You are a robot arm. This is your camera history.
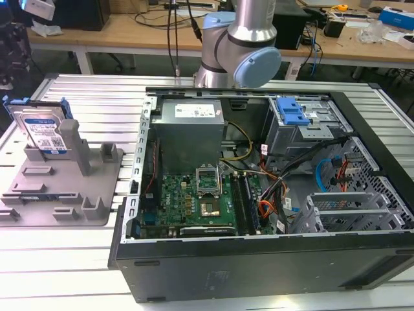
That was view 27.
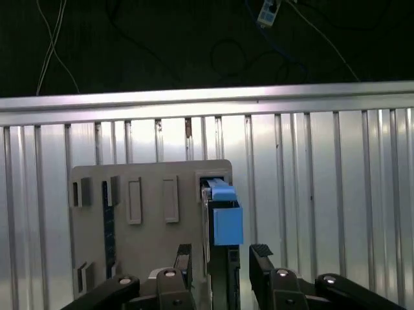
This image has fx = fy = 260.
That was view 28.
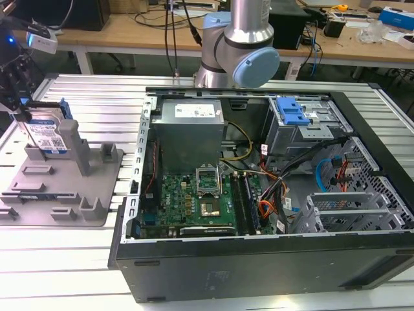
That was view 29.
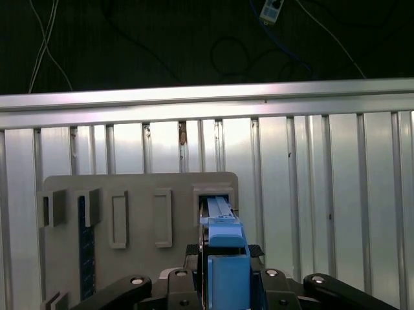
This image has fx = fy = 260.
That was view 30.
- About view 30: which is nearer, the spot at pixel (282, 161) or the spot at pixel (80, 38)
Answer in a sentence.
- Between the spot at pixel (282, 161) and the spot at pixel (80, 38), the one closer to the camera is the spot at pixel (282, 161).
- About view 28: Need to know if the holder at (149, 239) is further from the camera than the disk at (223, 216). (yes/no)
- Yes
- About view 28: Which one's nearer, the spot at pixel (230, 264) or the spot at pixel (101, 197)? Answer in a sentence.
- Of the two, the spot at pixel (230, 264) and the spot at pixel (101, 197), the one nearest the camera is the spot at pixel (230, 264).
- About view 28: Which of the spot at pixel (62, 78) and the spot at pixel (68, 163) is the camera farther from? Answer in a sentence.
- Of the spot at pixel (62, 78) and the spot at pixel (68, 163), the one with the larger depth is the spot at pixel (62, 78).
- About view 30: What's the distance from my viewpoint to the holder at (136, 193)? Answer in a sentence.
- The distance between the lens and the holder at (136, 193) is 27.2 centimetres.
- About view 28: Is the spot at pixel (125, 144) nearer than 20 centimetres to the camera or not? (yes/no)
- No
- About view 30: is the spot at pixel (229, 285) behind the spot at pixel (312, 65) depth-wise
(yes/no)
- No
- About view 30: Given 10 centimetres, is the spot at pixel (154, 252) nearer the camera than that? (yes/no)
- No
